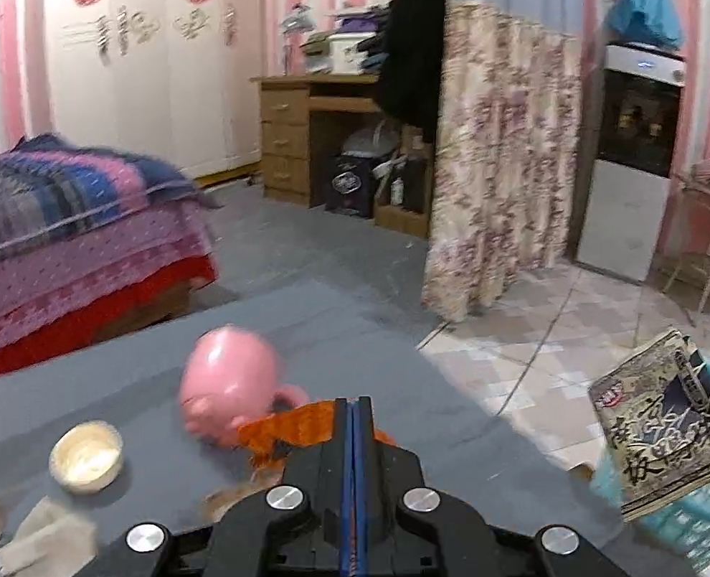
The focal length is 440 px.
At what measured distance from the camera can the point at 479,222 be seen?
3.862 ft

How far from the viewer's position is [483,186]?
3.729 feet

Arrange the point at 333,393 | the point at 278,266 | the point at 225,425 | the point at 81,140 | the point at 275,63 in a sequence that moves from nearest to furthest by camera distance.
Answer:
the point at 225,425 → the point at 333,393 → the point at 278,266 → the point at 81,140 → the point at 275,63

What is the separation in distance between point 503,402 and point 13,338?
50.47 inches

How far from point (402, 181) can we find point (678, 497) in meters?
2.00

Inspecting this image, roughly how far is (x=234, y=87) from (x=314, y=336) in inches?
110.67

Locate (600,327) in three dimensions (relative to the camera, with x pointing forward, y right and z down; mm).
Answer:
(1387, 864, 131)

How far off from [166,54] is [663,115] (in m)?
2.65

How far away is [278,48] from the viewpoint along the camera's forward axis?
2.72 meters

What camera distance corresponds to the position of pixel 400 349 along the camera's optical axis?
44.5 cm

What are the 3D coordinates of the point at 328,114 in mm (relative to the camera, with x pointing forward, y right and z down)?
(2254, -143, -935)

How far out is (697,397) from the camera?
0.729 ft

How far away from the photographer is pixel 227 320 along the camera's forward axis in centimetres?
46.7

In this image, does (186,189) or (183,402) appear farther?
(186,189)

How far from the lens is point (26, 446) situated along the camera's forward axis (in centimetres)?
28.6

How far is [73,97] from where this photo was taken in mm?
1907

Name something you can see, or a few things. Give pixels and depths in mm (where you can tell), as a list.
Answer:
- beige cloth pouch (46, 539): 207 mm
- orange plastic wrapper (295, 428)
- light blue mesh basket (703, 514)
